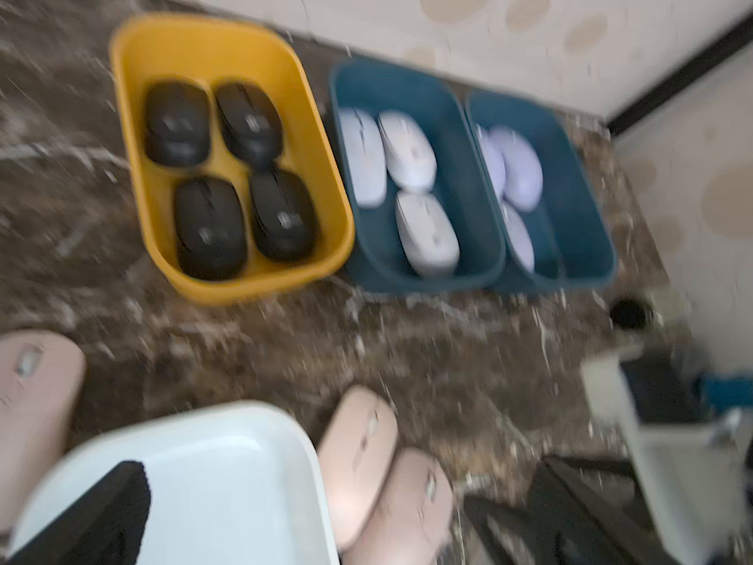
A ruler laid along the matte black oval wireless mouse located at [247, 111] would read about 8.8 centimeters.
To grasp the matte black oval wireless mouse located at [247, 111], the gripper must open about 5.7 centimeters.
